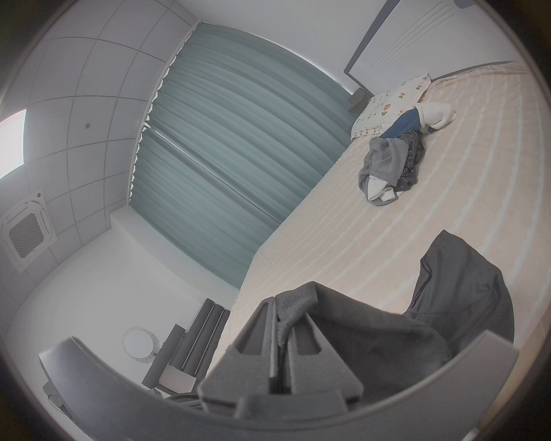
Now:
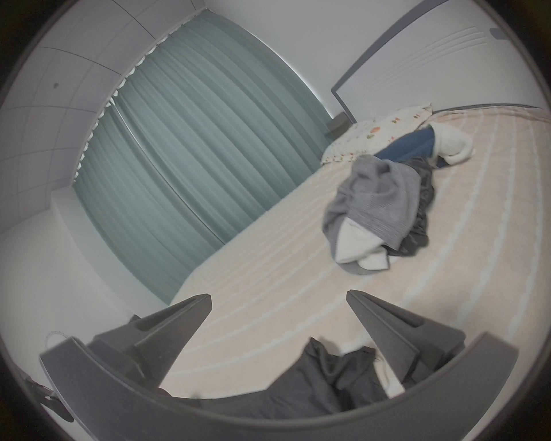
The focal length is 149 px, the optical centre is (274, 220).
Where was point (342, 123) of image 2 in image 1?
[361, 98]
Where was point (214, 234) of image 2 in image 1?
[271, 217]
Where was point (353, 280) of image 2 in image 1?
[380, 208]
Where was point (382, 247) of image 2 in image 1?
[390, 186]
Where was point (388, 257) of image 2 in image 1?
[395, 192]
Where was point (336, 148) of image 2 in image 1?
[361, 124]
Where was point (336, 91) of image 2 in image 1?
[348, 72]
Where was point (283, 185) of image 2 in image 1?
[322, 164]
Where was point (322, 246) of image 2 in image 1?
[361, 197]
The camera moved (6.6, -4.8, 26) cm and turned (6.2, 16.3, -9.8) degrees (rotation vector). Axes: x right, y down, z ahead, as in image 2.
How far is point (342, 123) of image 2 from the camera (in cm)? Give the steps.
Same point in image 1: (361, 98)
Lens distortion: too large to triangulate
Estimated depth ~ 106.5 cm
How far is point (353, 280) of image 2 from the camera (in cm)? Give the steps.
Same point in image 1: (380, 208)
Lens distortion: too large to triangulate
Estimated depth ~ 23.7 cm
